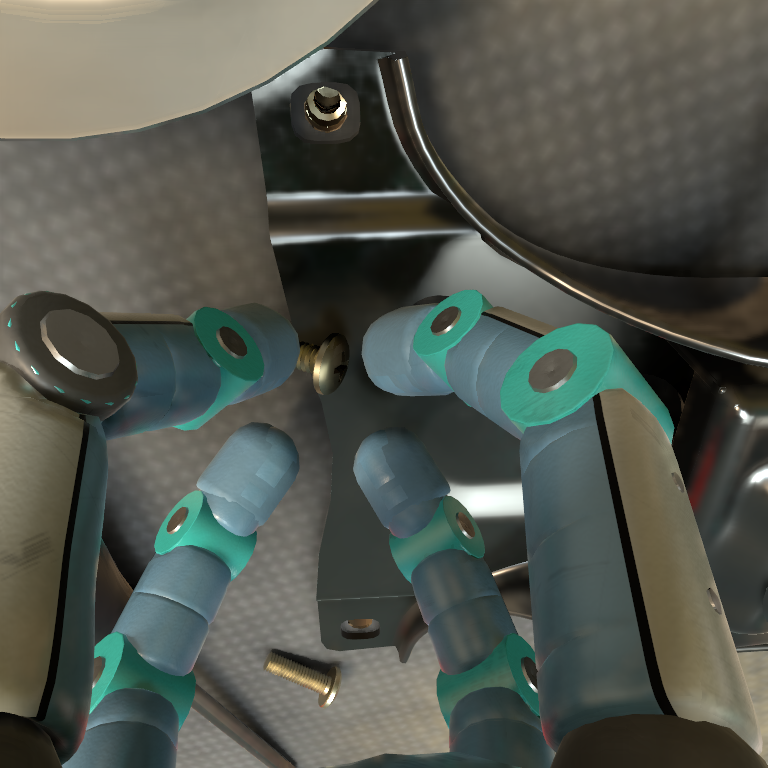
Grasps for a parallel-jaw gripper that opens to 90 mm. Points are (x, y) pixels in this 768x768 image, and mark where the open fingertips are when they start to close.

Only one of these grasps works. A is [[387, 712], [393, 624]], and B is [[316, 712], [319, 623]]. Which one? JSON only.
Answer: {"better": "B", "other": "misses"}

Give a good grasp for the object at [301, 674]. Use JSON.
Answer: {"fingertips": [[293, 701], [321, 638]]}

